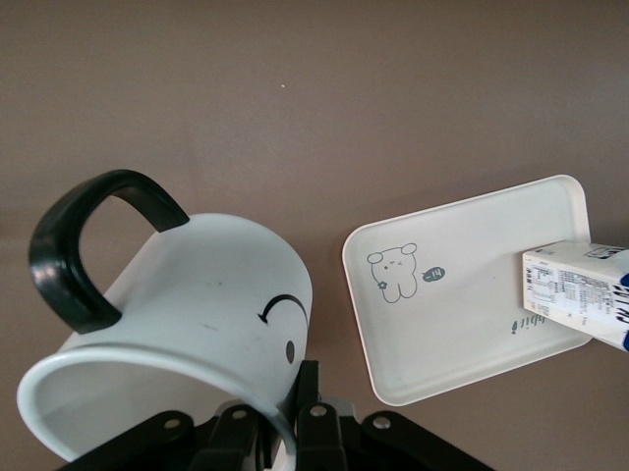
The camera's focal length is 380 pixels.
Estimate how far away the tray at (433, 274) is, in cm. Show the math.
Actual span ≈ 21.8 cm
Edge pixels: (455, 204), (499, 373)
Span in the image = sqrt((499 - 455)^2 + (373 - 204)^2) = 175 px
Distance = focal length * actual span / span in the image = 380 * 21.8 / 175 = 47.3 cm
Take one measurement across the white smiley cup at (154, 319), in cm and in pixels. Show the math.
Actual span ≈ 8.8 cm
Edge pixels: (55, 311), (306, 333)
Span in the image = sqrt((306 - 55)^2 + (333 - 311)^2) = 252 px
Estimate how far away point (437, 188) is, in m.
0.434
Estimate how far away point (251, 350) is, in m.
0.123
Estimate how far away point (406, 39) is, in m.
0.410
